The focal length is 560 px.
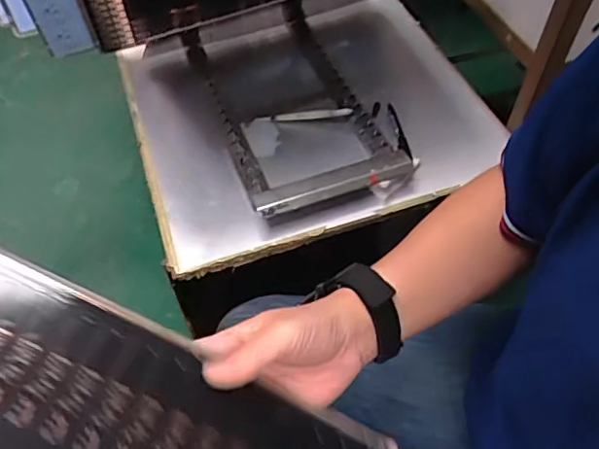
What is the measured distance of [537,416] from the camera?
36.0cm

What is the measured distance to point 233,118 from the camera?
75.8cm

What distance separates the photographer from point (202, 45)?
864 millimetres

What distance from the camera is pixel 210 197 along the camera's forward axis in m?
0.69

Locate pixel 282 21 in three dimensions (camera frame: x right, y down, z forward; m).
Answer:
(-0.028, -0.333, 0.913)

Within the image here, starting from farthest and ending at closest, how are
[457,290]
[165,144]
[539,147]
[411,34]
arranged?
[411,34], [165,144], [457,290], [539,147]

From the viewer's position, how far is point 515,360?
391 mm

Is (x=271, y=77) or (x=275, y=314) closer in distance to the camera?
(x=275, y=314)

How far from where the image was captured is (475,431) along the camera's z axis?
0.50m

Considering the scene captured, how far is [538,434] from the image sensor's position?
363 millimetres

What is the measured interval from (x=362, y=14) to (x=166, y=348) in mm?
733

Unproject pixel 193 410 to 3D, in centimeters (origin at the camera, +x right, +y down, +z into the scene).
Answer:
(-6.1, 10.8, 32.3)

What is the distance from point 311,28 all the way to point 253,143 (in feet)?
0.87

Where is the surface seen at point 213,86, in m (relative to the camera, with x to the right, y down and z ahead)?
(-0.121, -0.193, 0.781)

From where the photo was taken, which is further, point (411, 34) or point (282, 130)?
point (411, 34)

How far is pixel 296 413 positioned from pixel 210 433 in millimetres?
53

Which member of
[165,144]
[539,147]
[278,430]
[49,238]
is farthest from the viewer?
[49,238]

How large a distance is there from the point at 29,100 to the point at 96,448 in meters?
1.62

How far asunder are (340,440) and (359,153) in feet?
1.43

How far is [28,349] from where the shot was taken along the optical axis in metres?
0.31

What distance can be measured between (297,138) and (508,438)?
1.567ft

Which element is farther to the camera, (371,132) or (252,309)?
(371,132)

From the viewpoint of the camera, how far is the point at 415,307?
41.7cm
